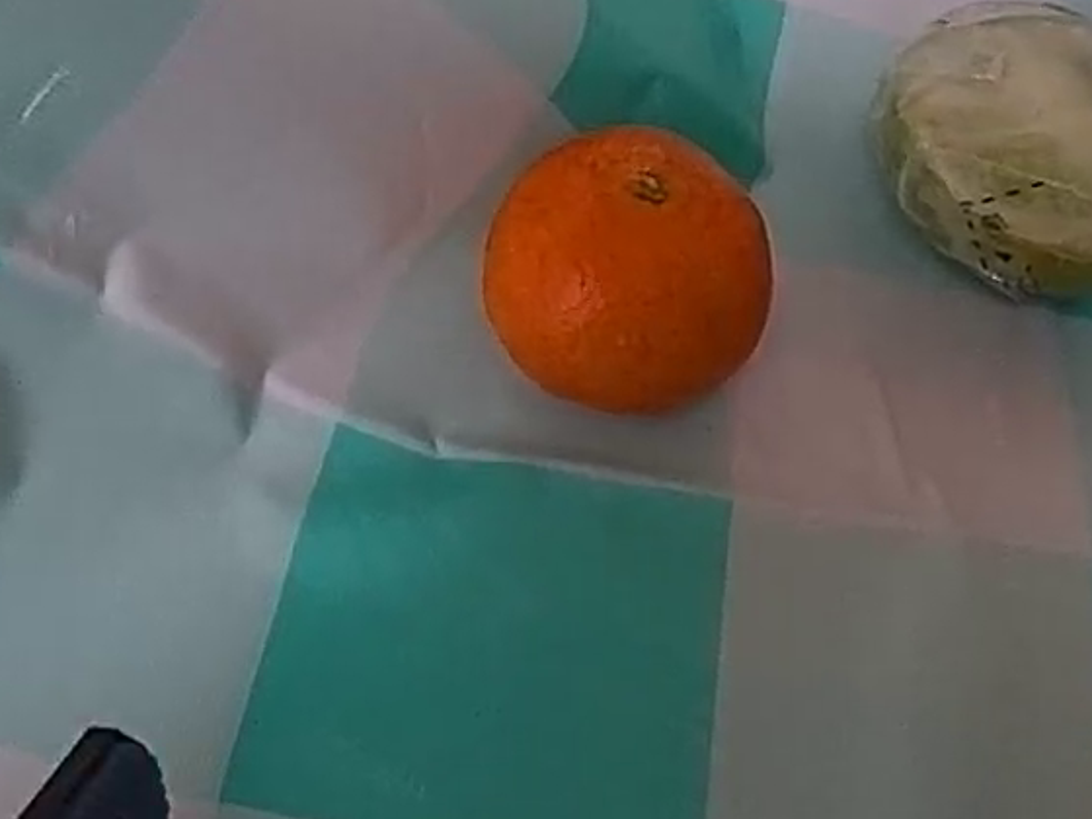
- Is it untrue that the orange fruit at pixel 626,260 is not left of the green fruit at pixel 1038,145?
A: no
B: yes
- B
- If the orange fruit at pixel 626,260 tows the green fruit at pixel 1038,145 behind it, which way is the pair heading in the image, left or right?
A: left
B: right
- A
